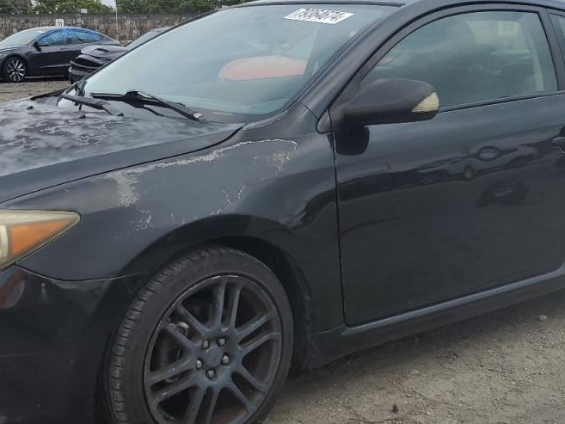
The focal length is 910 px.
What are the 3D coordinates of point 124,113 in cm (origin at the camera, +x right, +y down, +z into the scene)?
(-56, -35, 326)

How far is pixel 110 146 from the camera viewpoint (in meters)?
2.86

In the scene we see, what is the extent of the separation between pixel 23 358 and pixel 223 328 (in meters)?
0.63

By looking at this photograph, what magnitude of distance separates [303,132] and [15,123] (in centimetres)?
105

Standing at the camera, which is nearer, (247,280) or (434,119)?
(247,280)

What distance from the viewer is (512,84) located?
3765 mm

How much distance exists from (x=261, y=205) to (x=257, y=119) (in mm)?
355

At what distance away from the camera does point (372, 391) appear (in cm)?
349

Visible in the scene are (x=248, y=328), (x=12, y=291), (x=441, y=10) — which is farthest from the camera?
(x=441, y=10)

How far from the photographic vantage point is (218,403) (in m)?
2.98

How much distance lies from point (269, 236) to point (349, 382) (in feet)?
3.10

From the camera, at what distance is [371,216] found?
3189 mm

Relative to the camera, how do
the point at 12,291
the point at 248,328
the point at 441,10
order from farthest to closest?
1. the point at 441,10
2. the point at 248,328
3. the point at 12,291

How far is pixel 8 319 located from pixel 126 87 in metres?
1.44

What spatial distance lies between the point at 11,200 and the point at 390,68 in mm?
1502

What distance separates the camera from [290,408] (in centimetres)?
334

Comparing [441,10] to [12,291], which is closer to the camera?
[12,291]

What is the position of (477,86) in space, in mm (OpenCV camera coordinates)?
(779, -501, 3643)

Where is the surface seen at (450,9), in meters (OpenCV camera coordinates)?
(0.68, -0.82, 3.70)

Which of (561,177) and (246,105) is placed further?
(561,177)

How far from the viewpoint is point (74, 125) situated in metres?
3.15

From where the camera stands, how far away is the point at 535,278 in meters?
3.87

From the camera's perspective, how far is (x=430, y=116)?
127 inches
